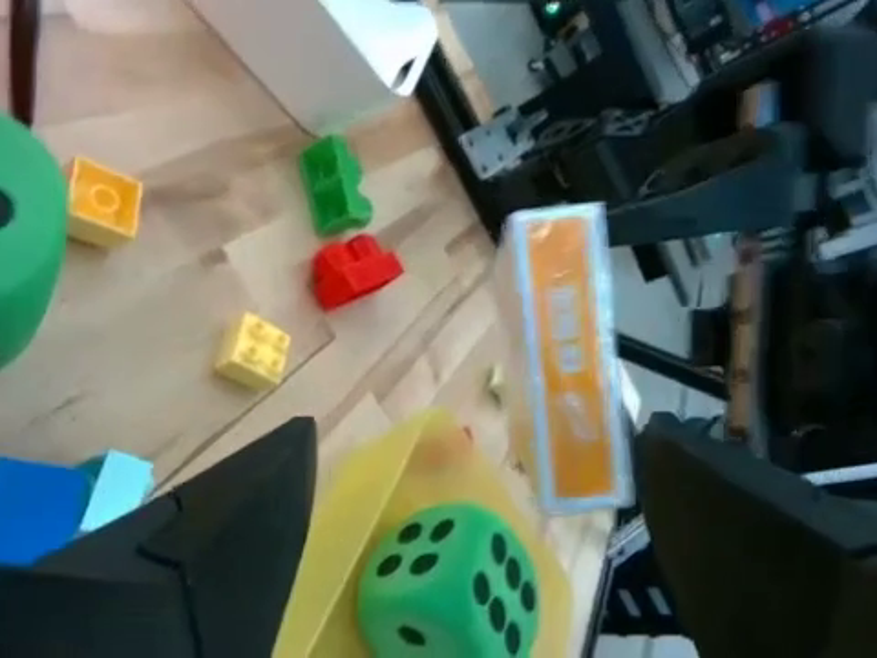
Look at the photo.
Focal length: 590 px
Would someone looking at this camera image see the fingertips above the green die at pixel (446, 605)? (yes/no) Yes.
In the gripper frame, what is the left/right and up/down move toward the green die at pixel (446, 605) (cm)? Shift 0.2 cm to the right and 17.8 cm down.
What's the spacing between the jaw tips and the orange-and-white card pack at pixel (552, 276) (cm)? 4.1 cm from the fingertips.
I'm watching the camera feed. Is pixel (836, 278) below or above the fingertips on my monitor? Pixel (836, 278) appears above the fingertips in the image.
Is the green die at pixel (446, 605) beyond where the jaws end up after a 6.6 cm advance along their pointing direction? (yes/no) yes
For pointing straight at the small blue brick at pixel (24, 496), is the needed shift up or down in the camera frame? Nudge it down.
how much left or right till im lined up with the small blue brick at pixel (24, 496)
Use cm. 15.3 cm to the left, more or less.
